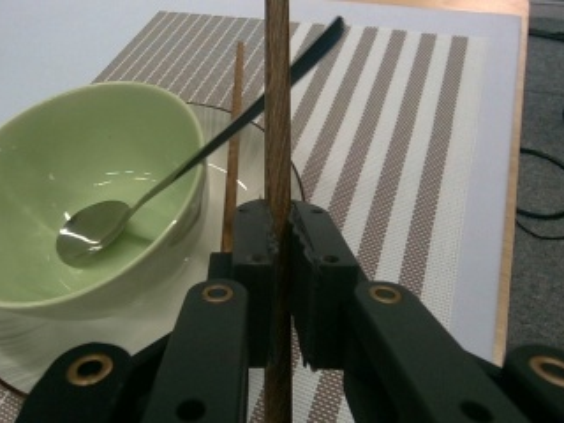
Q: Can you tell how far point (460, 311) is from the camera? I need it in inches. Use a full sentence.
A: Seen from the camera, point (460, 311) lies at a depth of 7.5 in.
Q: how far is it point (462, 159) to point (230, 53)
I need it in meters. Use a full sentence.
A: The straight-line distance between point (462, 159) and point (230, 53) is 0.203 m.
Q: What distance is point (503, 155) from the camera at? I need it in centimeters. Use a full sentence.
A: Looking through the camera, point (503, 155) is about 24.2 cm away.
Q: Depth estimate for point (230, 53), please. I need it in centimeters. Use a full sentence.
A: The camera is separated from point (230, 53) by 32.5 cm.
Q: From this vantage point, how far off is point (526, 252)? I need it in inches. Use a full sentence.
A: From where the picture was taken, point (526, 252) is about 36.8 in away.
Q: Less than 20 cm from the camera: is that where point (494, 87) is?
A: no
